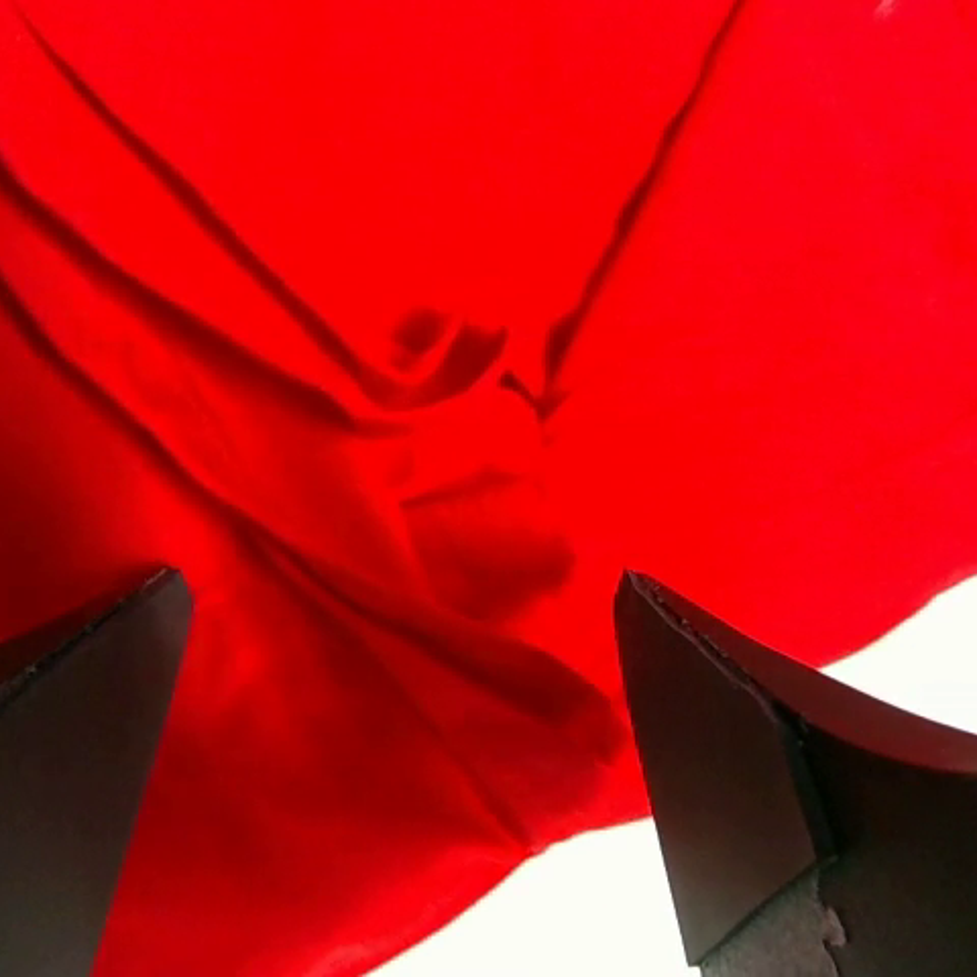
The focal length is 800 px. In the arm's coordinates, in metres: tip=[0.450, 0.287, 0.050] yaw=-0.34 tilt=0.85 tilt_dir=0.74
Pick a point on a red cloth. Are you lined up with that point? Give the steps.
Red cloth: at (283, 300)
Spot straight below the gripper: (369, 573)
Offset right in the picture ~ -0.013 m
Offset up in the picture ~ 0.054 m
Picture right, in the arm's axes = (cos(yaw), sin(yaw)) = (cos(-0.34), sin(-0.34)) = (0.943, -0.333)
Picture up, in the arm's axes = (-sin(yaw), cos(yaw)) = (0.333, 0.943)
Move = offset right * picture right + offset up * picture up = -0.013 * (0.943, -0.333) + 0.054 * (0.333, 0.943) = (0.006, 0.055) m
New position = tip + move = (0.450, 0.287) + (0.006, 0.055) = (0.456, 0.342) m
Distance to move = sqrt(0.006**2 + 0.055**2) = 0.055 m
Lined up (within 0.02 m)? 0.055 >= 0.02, so no
